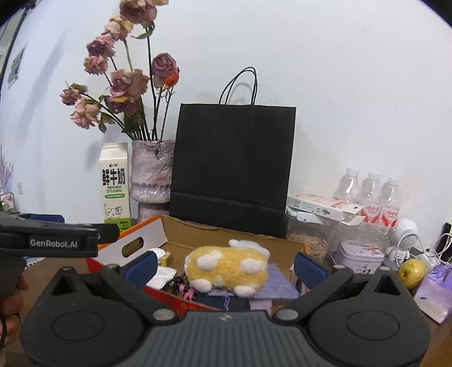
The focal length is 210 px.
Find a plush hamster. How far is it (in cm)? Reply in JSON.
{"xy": [237, 269], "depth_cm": 23.2}
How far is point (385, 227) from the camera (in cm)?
40.5
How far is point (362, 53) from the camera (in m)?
0.35
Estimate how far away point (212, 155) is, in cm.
42.3
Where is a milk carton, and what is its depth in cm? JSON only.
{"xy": [113, 161], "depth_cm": 43.7}
